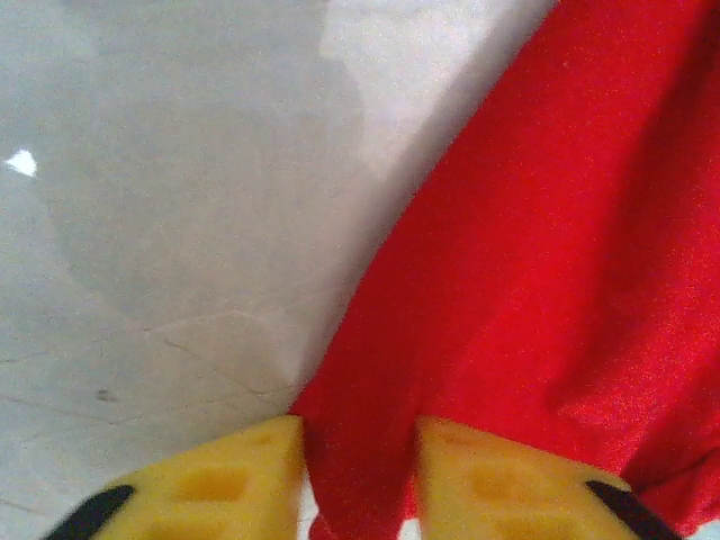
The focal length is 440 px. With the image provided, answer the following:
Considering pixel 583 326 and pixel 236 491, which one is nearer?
pixel 236 491

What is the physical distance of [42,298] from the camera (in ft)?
0.211

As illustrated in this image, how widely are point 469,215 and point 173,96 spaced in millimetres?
45

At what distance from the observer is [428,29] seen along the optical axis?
0.060 m

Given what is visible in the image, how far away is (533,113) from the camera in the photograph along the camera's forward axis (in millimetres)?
64

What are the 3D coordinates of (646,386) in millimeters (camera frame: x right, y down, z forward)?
(67, 26, 101)

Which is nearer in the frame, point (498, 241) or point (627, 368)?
point (498, 241)

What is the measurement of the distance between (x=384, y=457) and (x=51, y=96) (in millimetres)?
77

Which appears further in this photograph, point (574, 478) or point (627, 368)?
point (627, 368)

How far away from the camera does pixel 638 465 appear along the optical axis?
13.4cm

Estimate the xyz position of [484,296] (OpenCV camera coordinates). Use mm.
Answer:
(23, 4, 76)

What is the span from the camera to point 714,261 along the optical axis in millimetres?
84

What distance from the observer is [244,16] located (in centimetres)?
5.4

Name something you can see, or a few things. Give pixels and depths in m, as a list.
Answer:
- red t-shirt (540, 281): 0.082 m

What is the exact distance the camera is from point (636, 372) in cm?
9.5

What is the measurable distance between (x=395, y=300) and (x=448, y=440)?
26 millimetres

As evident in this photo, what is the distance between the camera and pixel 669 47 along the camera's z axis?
6.4 centimetres

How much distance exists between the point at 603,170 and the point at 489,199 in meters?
0.022
